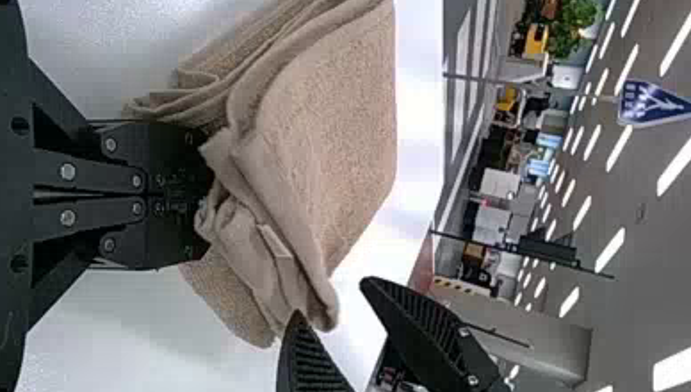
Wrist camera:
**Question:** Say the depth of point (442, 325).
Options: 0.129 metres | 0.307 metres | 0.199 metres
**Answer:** 0.199 metres

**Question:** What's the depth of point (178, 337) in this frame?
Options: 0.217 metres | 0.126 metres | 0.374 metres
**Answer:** 0.217 metres

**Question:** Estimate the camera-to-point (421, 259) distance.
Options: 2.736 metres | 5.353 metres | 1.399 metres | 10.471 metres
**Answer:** 5.353 metres

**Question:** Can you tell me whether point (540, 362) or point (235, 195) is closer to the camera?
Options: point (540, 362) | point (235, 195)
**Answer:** point (235, 195)

